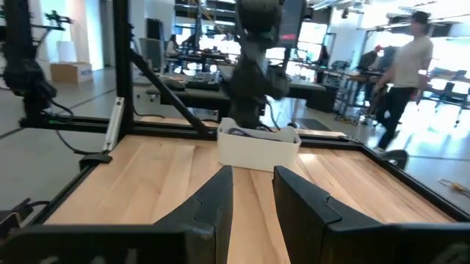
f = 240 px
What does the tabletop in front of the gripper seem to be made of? It seems to be made of wood.
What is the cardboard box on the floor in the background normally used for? Storing or shipping things
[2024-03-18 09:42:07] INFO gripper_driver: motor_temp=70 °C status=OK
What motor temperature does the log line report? The log line reports a motor temperature of 70 °C.
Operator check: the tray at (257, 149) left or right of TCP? right
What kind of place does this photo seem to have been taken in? It looks like a large, bright indoor workspace or lab with big windows.
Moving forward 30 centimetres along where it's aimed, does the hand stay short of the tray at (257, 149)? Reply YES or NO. YES
